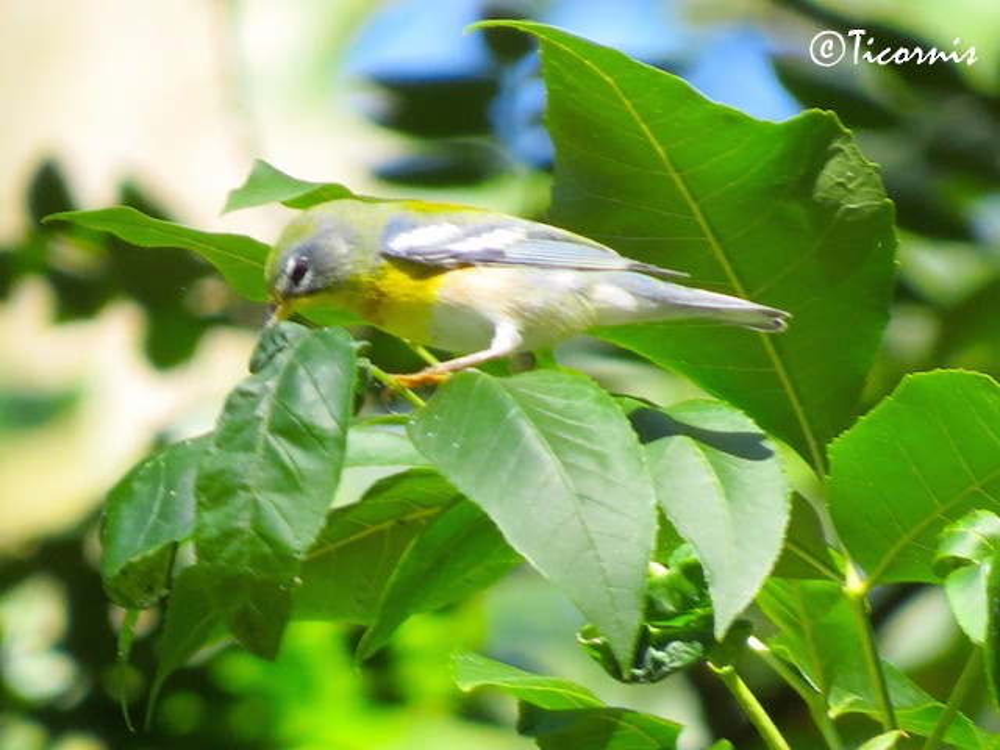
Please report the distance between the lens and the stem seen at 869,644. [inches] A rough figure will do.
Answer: ~14 in
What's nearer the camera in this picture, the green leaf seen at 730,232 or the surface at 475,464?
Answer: the surface at 475,464
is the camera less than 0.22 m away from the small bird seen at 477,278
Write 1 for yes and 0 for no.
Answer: 0
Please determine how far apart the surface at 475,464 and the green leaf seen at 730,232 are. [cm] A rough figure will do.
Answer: ~9 cm
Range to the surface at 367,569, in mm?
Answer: ~389 mm
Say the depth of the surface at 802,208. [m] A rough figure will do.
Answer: ~0.39 m
